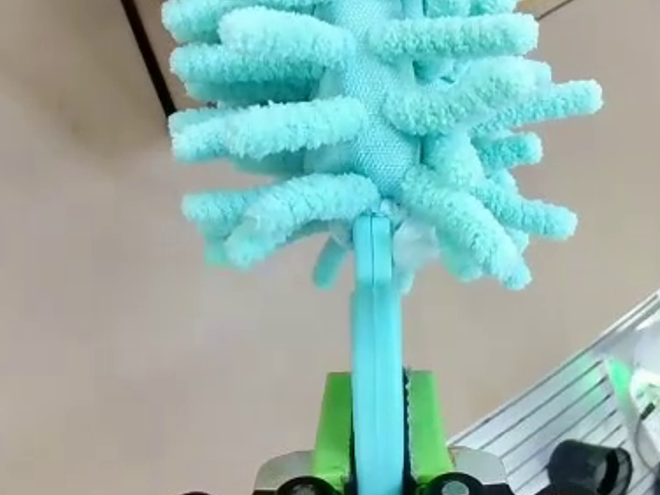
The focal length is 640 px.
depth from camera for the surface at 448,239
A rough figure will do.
about 12 centimetres
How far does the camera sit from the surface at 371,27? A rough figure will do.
about 12 centimetres
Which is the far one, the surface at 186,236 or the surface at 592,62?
the surface at 592,62
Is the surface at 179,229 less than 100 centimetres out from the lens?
yes
